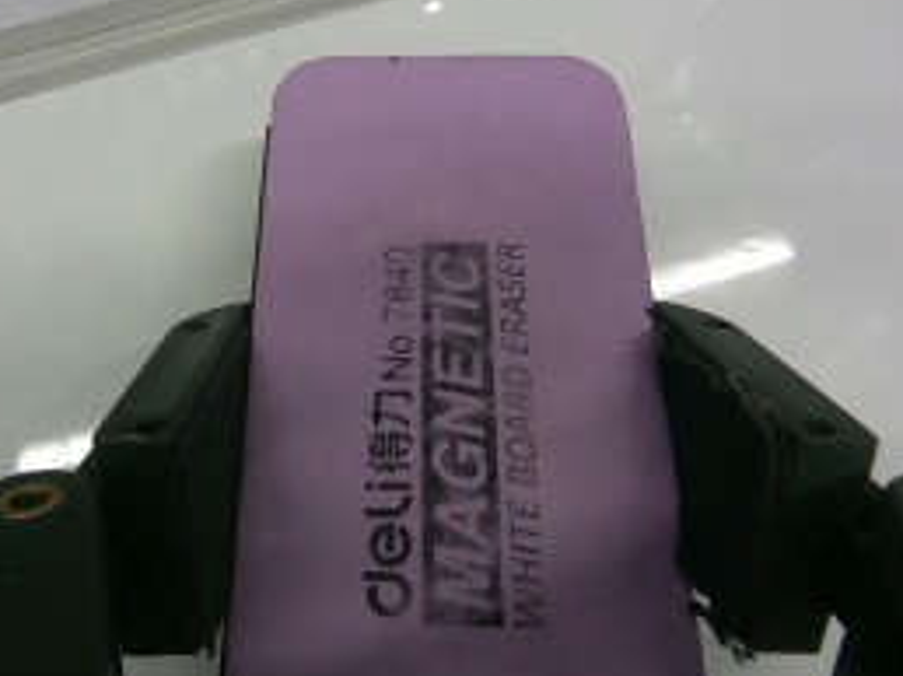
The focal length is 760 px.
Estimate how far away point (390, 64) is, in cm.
10.2
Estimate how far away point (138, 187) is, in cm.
13.8
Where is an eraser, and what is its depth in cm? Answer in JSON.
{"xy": [463, 625], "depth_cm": 7.6}
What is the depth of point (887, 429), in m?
0.12
